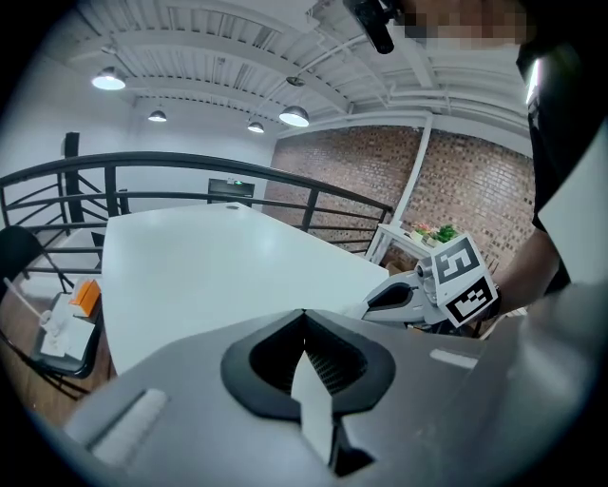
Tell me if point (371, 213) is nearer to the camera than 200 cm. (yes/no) No.
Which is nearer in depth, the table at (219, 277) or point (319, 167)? The table at (219, 277).
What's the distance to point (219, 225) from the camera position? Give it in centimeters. ~43.9 cm.
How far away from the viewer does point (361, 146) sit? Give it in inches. ~94.2 in.
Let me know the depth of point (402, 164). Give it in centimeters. ~186.0 cm.
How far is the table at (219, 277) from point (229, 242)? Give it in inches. ~5.7 in.
